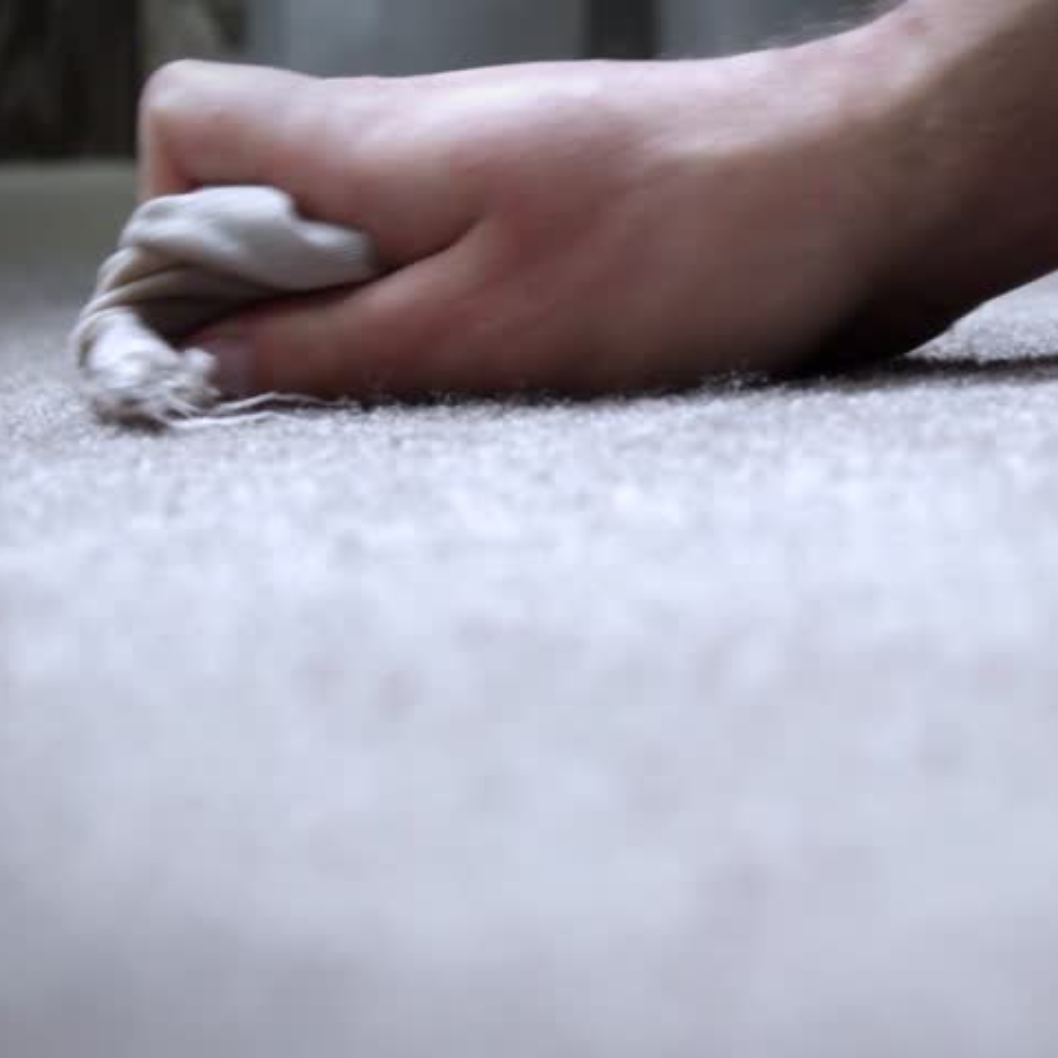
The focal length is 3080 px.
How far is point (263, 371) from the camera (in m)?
0.51
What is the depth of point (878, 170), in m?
0.50
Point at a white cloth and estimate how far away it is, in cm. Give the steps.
Location: (197, 294)
Endpoints: (84, 386), (303, 217)
Size in the image = sqrt((303 - 84)^2 + (386 - 217)^2) = 277 px
Real size ≈ 4.5 cm
Distance from the camera = focal length * real size / size in the image = 3080 * 4.5 / 277 = 50.0 cm
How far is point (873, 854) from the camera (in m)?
0.31
